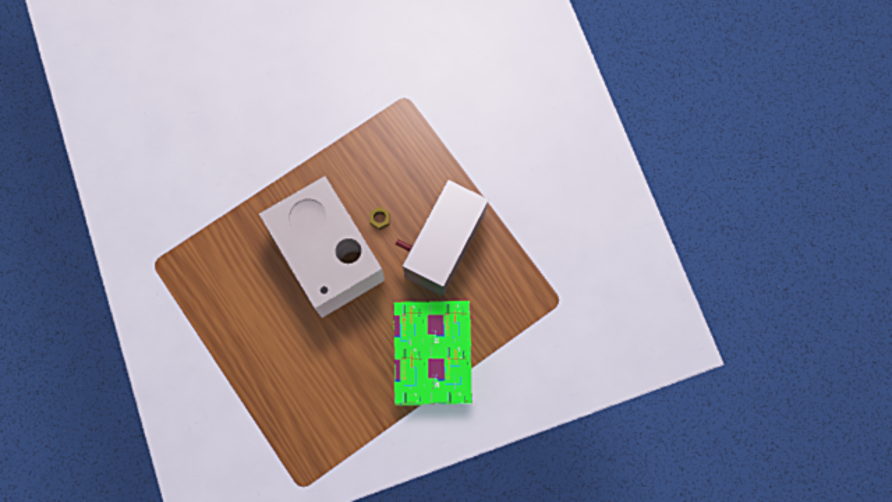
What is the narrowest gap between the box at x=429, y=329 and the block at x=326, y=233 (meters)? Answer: 0.036 m
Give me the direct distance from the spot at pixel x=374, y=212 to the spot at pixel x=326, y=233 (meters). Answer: 0.091 m
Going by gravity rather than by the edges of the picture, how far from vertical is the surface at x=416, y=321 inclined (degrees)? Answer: 90 deg
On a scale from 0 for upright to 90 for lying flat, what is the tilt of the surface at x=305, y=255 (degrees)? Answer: 90 deg
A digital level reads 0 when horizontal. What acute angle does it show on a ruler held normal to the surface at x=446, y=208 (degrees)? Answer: 90 deg
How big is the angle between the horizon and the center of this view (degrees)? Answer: 77 deg
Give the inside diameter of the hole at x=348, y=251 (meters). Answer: 0.033 m
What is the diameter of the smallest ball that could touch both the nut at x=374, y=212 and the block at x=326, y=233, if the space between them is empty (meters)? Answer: 0.022 m
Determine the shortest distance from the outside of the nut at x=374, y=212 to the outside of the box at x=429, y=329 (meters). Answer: 0.103 m
